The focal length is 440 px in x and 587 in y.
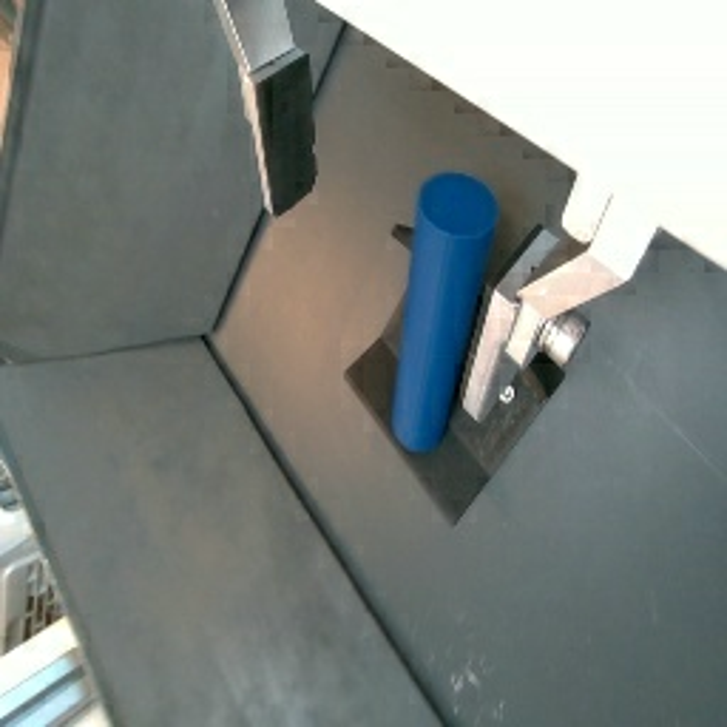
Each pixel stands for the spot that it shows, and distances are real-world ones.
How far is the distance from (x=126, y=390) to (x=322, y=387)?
216 mm

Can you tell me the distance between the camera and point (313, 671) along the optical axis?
37.4 cm

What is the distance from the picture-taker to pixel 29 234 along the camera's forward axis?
0.415m

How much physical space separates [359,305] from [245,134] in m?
0.153

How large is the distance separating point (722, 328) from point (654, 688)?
179 millimetres

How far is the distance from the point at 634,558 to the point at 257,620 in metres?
0.296

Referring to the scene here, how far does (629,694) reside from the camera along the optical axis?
29.6cm

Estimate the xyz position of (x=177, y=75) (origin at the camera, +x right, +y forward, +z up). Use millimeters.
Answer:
(-149, 368, 181)

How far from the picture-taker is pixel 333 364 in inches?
15.80

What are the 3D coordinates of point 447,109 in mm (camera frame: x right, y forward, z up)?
(69, 329, 142)

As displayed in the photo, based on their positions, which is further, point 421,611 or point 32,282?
point 32,282

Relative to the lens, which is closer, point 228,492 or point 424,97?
point 424,97

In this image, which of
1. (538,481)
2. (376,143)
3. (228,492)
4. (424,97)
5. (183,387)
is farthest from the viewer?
(183,387)

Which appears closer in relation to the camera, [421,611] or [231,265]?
[421,611]

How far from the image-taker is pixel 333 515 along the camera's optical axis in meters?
0.415

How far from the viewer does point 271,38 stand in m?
0.138

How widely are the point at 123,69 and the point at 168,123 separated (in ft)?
0.145

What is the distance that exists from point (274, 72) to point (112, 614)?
39.0 centimetres

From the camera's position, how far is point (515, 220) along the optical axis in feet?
1.018

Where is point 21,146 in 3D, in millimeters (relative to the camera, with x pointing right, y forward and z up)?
(-292, 383, 142)

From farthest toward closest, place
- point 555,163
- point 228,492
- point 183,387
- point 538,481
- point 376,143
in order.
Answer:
point 183,387 → point 228,492 → point 376,143 → point 538,481 → point 555,163

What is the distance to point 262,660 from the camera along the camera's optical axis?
37.6 cm

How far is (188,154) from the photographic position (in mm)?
396
